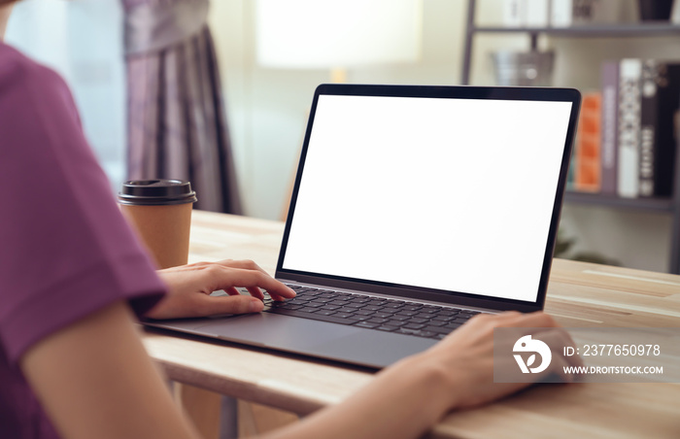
Input: Need to know how much deeper the book at (629,127) is than the laptop at (413,219). (Unit: cm)
Output: 78.5 centimeters
Input: Need to know how much deeper the dark book at (609,126) is than the laptop keyboard at (370,312). (Unit: cm)
Output: 87.2 centimeters
Input: Need to know how much deeper the orange book at (589,145) is than pixel (498,200). (Unit: cm)
Output: 88.7 centimeters
Input: Need to know how much deeper pixel (322,18) is than the takeaway coffee cup at (160,217). (Unit: cm)
Output: 94.9 centimeters
Input: Need to know how much deeper pixel (347,219) is than pixel (32,268). (Unit: cm)
Output: 32.8 centimeters
Input: If I drew a straight line from the orange book at (589,145) to the laptop keyboard at (370,312), how long would it be (cm)?
Output: 102.6 centimeters
